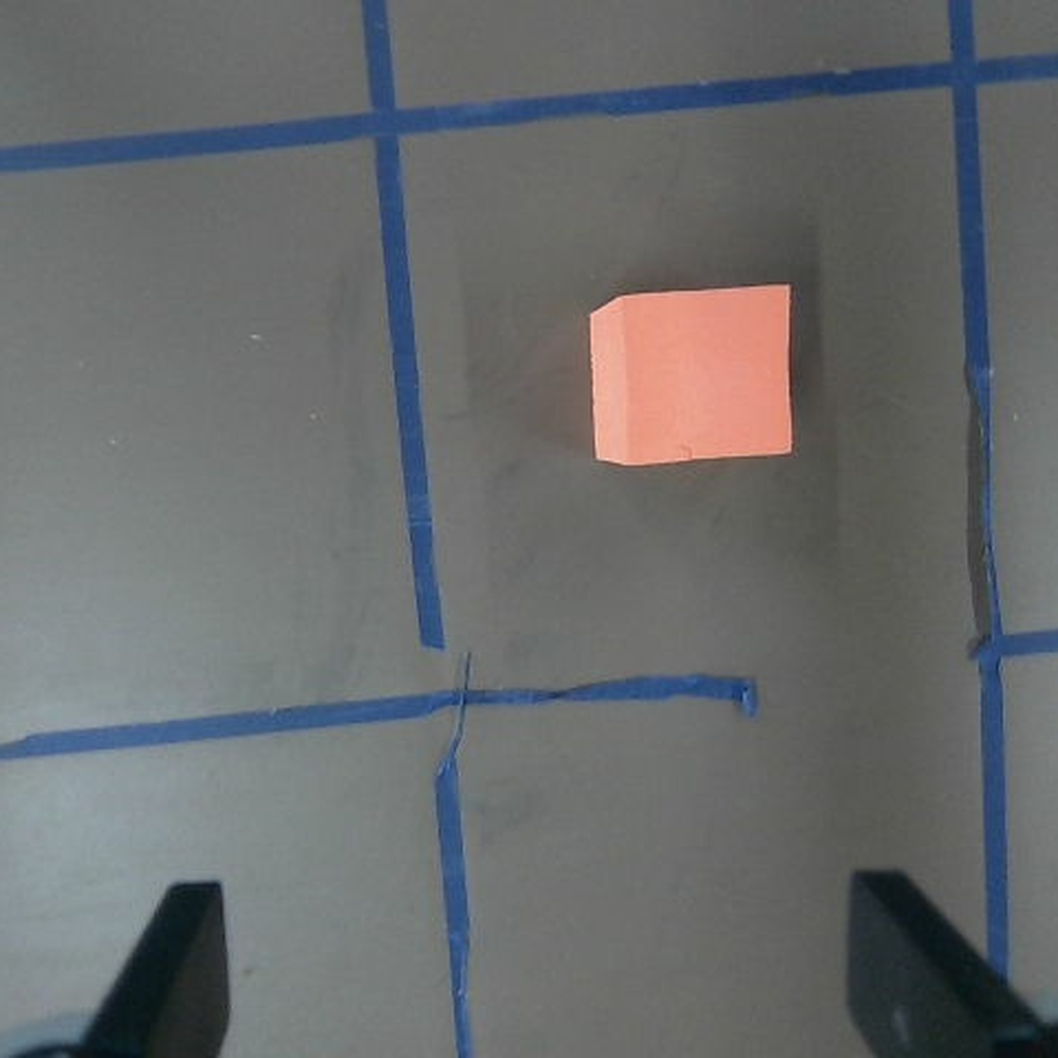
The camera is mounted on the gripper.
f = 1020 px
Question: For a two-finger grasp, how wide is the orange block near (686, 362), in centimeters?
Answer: 7.3

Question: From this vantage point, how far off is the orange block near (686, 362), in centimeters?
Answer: 36.1

